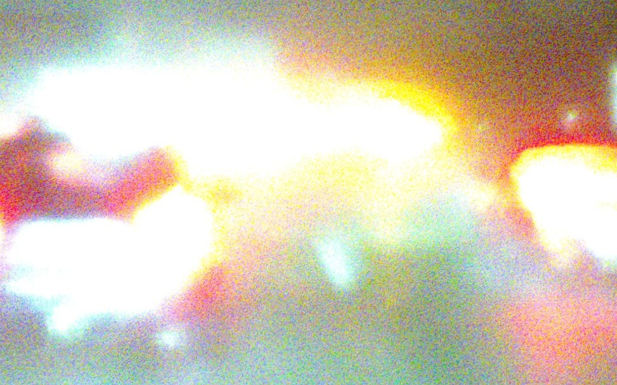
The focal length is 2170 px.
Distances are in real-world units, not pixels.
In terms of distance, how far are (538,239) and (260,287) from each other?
646 centimetres

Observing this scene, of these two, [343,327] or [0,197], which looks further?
[343,327]

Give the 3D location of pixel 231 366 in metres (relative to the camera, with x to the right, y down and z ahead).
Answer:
(-0.44, 0.99, 12.39)

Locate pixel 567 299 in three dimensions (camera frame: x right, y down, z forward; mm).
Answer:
(2010, 830, 16846)

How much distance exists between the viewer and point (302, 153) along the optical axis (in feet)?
216

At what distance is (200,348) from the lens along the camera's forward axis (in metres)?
11.4

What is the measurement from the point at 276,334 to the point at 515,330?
6.02ft

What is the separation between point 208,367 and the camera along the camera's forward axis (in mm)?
11525

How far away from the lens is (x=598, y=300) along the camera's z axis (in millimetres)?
16691

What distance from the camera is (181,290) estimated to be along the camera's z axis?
11.5 meters

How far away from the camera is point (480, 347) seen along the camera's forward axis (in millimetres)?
13724

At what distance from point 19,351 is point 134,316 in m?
0.63

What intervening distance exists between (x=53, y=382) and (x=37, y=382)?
0.57 feet

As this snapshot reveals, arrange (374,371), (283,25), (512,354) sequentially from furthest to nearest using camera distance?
(283,25) > (512,354) > (374,371)

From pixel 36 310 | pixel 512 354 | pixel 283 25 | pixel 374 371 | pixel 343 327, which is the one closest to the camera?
pixel 36 310

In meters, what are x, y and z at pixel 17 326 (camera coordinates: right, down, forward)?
(-1.52, 0.70, 11.37)

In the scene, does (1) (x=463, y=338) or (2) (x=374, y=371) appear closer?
(2) (x=374, y=371)

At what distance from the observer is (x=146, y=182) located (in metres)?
11.5

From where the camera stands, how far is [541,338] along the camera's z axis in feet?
45.8

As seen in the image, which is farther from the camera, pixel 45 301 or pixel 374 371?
pixel 374 371

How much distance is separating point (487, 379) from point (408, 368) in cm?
62

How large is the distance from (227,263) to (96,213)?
29.1 inches

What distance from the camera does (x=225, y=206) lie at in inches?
454
